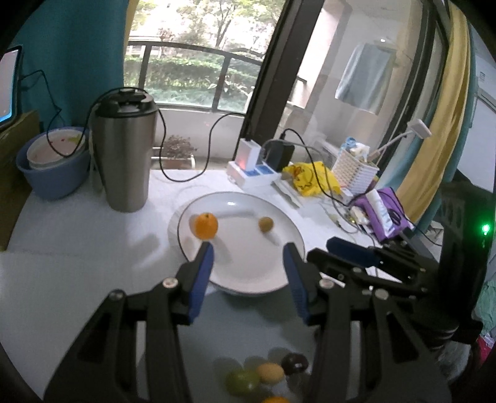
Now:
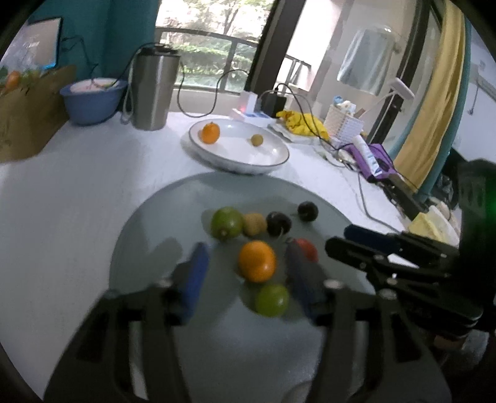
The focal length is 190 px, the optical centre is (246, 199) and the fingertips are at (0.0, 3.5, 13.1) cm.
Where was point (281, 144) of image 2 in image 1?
[293, 228]
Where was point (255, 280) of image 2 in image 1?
out of view
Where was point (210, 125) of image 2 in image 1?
[206, 219]
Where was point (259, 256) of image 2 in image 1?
out of view
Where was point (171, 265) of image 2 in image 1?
out of view
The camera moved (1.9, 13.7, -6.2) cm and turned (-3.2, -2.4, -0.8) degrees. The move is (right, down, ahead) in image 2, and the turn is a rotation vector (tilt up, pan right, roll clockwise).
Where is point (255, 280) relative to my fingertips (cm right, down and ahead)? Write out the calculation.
In image 1: out of view, so can't triangulate
Estimated depth ≈ 14.5 cm
Right of the camera ≈ 0.8 cm
Down from the camera ≈ 6.6 cm
Offset = (right, down, depth) - fingertips = (0.8, 6.6, 14.5) - (0.0, 3.5, 13.1) = (0.8, 3.1, 1.4) cm
Would closing now pinch that exact spot? no
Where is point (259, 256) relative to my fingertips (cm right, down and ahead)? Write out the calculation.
In image 1: out of view, so can't triangulate
Estimated depth ≈ 14.9 cm
Right of the camera ≈ 1.1 cm
Down from the camera ≈ 4.6 cm
Offset = (right, down, depth) - fingertips = (1.1, 4.6, 14.9) - (0.0, 3.5, 13.1) = (1.1, 1.1, 1.8) cm
Would closing now pinch that exact spot? maybe
